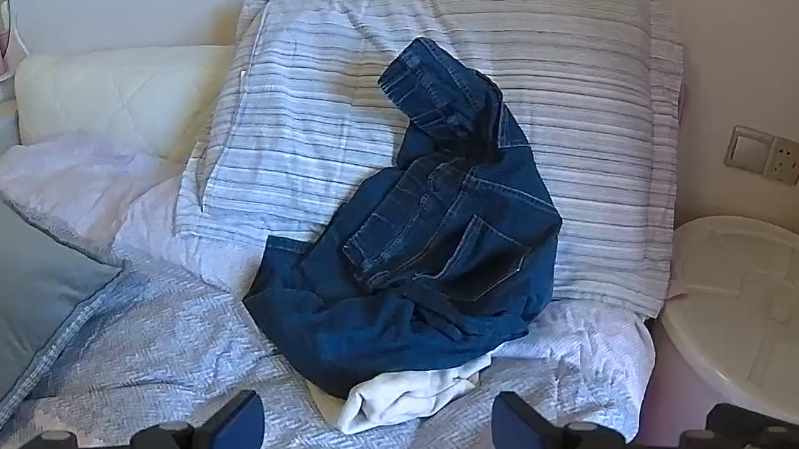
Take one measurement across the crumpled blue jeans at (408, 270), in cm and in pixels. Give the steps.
True span ≈ 40.6 cm
Endpoints: (323, 392), (515, 118)
Span in the image = sqrt((515 - 323)^2 + (392 - 118)^2) = 335 px
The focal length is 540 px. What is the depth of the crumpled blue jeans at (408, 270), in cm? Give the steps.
Distance from the camera = focal length * true span / span in the image = 540 * 40.6 / 335 = 65.4 cm
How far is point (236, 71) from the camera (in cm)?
81.8
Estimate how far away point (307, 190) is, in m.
0.767
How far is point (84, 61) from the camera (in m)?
1.066
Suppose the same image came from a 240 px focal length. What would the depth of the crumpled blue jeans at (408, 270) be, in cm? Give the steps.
Distance from the camera = focal length * true span / span in the image = 240 * 40.6 / 335 = 29.1 cm
